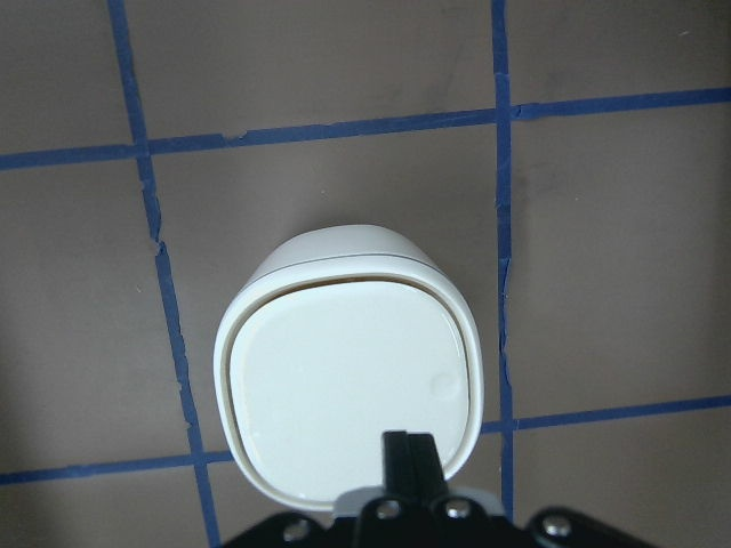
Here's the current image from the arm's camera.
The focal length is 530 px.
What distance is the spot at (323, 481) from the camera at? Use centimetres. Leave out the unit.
27.0
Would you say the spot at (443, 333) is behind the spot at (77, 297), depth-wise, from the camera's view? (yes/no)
no
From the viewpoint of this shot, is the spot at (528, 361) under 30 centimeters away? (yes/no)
no
